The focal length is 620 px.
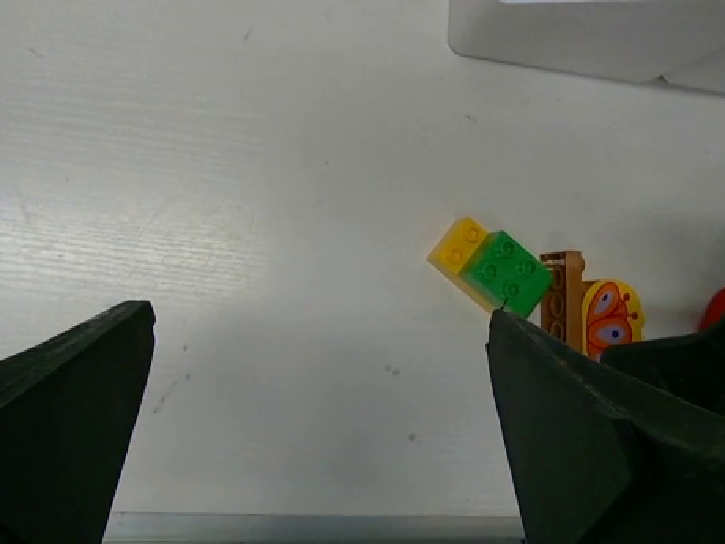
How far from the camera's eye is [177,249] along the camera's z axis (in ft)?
1.118

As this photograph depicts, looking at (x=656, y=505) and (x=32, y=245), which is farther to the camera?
(x=32, y=245)

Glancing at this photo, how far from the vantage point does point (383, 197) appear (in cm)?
36.7

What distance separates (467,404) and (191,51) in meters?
0.261

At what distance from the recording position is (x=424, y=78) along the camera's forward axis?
376mm

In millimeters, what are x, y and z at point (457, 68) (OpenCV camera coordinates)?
(59, -126, 381)

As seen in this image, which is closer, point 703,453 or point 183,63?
point 703,453

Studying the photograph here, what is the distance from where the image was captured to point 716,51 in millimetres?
352

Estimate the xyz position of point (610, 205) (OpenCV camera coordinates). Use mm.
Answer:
(159, -43, 399)

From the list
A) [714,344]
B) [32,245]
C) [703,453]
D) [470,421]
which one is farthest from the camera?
[470,421]

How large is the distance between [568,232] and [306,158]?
17.0cm

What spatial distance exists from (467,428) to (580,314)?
3.68 inches

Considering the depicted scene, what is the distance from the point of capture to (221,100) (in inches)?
13.75

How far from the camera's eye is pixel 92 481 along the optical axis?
11.6 centimetres

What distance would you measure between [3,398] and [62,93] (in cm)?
29.4

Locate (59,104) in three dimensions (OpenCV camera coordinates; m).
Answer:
(-0.167, -0.092, 0.330)

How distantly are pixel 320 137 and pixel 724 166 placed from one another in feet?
0.900

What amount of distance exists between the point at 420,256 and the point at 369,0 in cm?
15.8

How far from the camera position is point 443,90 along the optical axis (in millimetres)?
378

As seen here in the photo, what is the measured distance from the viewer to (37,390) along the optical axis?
9.4 cm

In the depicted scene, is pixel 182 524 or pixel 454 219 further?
pixel 454 219

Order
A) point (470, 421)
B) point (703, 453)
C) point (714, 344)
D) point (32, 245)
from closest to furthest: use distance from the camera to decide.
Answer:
point (703, 453)
point (714, 344)
point (32, 245)
point (470, 421)

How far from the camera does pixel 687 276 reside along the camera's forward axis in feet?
1.340
